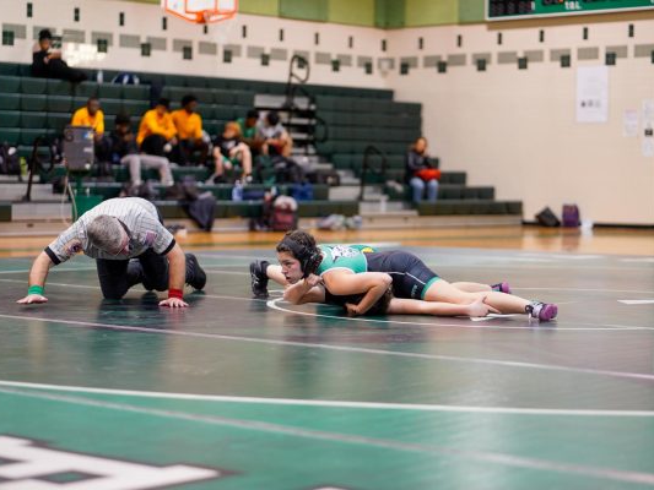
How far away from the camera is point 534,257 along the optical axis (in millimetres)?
17308

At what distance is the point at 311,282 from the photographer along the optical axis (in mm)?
9462

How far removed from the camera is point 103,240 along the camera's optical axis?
9489 millimetres

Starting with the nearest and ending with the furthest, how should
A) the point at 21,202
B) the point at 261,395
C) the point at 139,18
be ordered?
1. the point at 261,395
2. the point at 21,202
3. the point at 139,18

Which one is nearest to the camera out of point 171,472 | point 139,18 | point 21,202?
point 171,472

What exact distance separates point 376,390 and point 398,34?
25470 mm

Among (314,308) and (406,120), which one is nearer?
(314,308)

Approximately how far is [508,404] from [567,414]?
1.09 ft

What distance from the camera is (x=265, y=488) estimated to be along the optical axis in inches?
178

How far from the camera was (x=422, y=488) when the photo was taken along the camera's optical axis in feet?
14.8

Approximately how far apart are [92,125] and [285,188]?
13.5ft

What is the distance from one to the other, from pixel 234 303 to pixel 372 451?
19.3 ft

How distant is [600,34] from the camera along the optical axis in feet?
91.4

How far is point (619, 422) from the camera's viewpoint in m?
5.74

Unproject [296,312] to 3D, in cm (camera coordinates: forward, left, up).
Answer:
(1010, 23, -51)

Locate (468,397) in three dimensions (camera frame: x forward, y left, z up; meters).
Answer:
(6.34, -0.66, -0.71)

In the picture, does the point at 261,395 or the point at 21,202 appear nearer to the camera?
the point at 261,395

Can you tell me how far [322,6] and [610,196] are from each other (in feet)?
24.8

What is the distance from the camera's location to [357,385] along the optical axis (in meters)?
6.67

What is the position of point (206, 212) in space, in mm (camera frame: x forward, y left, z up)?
(23251, 2054, 555)

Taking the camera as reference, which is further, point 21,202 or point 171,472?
point 21,202

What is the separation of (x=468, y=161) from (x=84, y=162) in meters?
11.6

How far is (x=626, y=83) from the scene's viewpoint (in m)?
27.6
